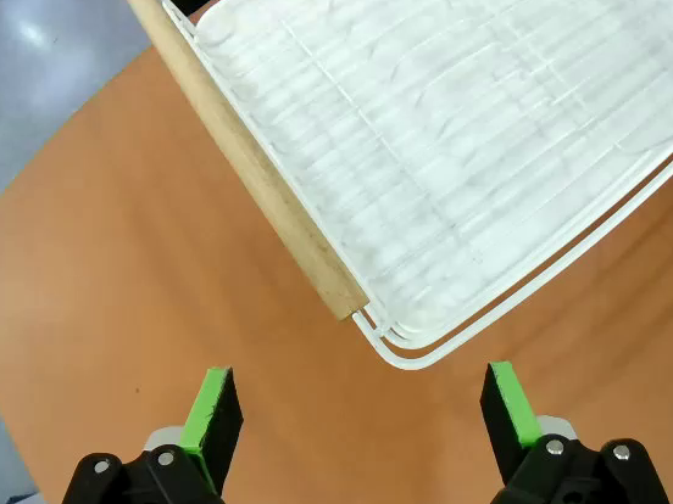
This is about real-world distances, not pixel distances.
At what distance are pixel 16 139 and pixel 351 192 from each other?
1558mm

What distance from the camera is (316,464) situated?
28.7 cm

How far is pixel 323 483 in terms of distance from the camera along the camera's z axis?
28.5 cm

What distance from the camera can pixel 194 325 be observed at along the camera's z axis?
1.024ft

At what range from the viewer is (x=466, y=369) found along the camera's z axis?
0.920 ft

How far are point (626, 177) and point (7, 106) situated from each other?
1869 mm

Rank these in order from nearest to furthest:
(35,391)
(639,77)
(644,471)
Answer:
(644,471), (639,77), (35,391)

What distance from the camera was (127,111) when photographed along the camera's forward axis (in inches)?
13.60

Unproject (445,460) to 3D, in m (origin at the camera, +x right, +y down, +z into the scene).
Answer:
(0.074, 0.144, 0.274)

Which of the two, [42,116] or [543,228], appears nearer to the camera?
[543,228]

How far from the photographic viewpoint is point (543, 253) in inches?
10.78

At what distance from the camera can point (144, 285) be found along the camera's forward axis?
322 millimetres

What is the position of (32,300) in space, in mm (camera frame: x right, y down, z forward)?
(-282, 44, 340)

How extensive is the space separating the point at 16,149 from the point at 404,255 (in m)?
1.58

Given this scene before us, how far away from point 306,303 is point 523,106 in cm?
21.3

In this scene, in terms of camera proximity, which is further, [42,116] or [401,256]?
[42,116]

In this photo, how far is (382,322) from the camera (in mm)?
280

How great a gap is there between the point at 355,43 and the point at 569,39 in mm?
176

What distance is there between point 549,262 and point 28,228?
0.45 metres

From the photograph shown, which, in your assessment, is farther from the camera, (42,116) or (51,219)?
(42,116)

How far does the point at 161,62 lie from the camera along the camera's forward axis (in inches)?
13.65

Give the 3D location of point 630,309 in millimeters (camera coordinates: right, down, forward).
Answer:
(210, 42, 266)

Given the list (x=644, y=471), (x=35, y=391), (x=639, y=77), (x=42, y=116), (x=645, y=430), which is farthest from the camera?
(x=42, y=116)
